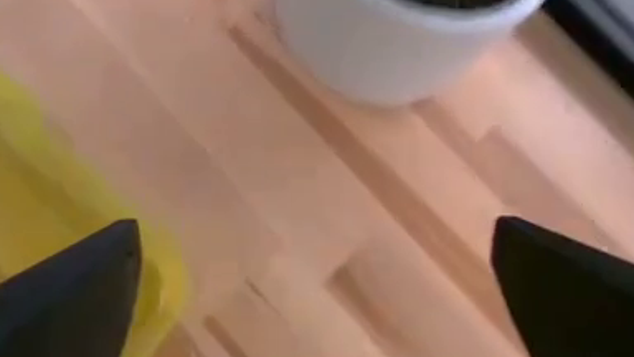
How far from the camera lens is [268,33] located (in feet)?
0.83

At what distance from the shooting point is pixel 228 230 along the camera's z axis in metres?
0.23

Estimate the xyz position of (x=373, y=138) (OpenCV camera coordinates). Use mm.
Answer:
(26, -19, 251)

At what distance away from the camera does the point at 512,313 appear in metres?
0.10

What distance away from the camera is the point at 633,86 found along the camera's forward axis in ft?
0.94

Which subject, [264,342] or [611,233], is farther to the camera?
[611,233]

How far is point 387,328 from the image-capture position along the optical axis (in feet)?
0.76

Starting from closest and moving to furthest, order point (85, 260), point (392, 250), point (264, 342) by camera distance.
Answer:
point (85, 260) < point (264, 342) < point (392, 250)

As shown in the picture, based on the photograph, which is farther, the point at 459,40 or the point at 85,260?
the point at 459,40

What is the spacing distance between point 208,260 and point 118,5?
12.5 centimetres

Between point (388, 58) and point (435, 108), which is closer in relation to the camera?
point (388, 58)

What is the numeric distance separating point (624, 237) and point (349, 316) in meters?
0.14

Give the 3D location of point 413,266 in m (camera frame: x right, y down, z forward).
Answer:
(0.041, 0.038, 0.240)

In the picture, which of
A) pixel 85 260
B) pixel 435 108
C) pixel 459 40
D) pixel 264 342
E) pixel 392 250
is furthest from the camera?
pixel 435 108

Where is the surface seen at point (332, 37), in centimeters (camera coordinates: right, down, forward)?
(0.6, -5.7, 21.6)

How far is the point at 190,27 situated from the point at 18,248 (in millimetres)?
122

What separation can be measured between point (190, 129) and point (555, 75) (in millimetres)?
188

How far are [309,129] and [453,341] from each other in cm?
11.0

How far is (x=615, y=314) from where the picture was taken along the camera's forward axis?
0.257 ft

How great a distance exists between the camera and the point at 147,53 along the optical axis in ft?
0.77

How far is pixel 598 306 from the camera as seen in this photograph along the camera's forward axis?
0.08 metres

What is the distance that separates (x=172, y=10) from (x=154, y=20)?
10 mm

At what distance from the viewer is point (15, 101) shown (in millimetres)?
216
